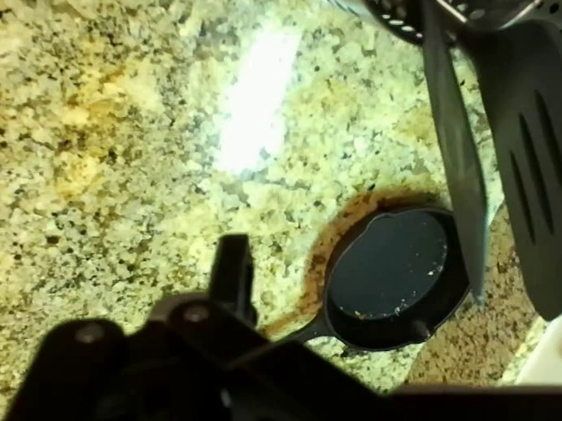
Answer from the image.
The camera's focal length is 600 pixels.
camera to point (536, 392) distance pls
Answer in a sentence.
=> The camera sees point (536, 392) at a depth of 96 mm.
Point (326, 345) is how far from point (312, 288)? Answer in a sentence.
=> Taking depth into account, point (312, 288) and point (326, 345) are 74 mm apart.
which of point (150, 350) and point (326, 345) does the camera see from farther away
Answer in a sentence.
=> Of point (150, 350) and point (326, 345), the more distant from the viewpoint is point (326, 345).
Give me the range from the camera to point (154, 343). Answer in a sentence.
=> The range from the camera to point (154, 343) is 116 mm.
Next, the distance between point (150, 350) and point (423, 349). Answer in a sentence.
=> The estimated distance from point (423, 349) to point (150, 350) is 561 mm.
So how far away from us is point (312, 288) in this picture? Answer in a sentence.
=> The distance between the lens and point (312, 288) is 549 mm.
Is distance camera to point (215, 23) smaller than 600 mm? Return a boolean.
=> true
